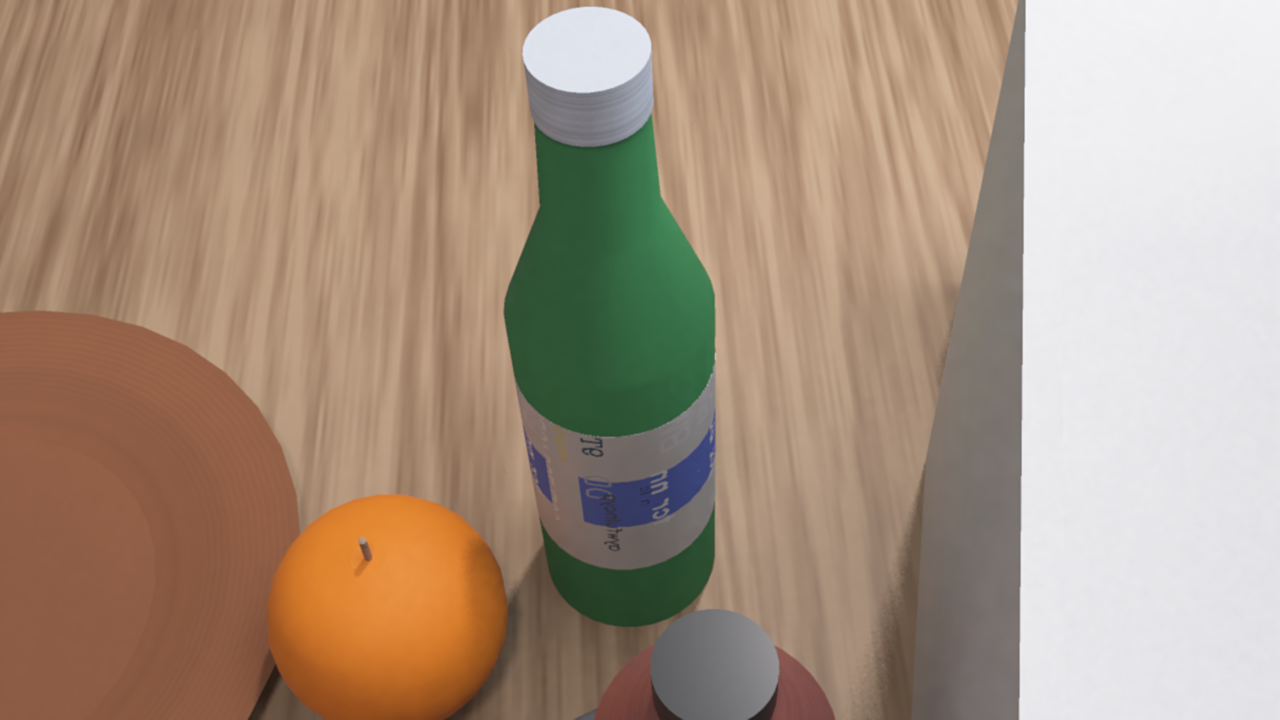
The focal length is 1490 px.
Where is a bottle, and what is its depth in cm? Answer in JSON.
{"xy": [611, 335], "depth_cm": 39.3}
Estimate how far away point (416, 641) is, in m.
0.444
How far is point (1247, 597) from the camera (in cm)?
26.2
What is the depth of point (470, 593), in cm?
45.6
